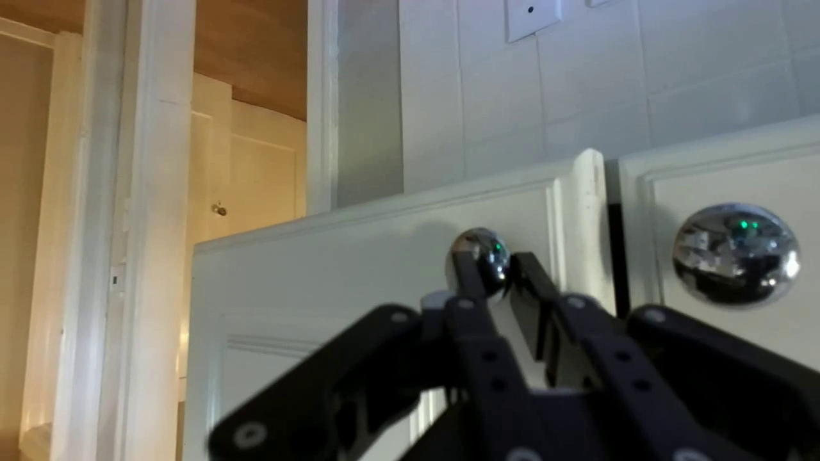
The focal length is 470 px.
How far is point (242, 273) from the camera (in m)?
0.35
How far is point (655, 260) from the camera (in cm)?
15.9
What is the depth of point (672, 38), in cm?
44.0
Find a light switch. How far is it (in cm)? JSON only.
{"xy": [522, 18], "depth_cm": 55.4}
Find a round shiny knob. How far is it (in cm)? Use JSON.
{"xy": [735, 251], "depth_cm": 13.3}
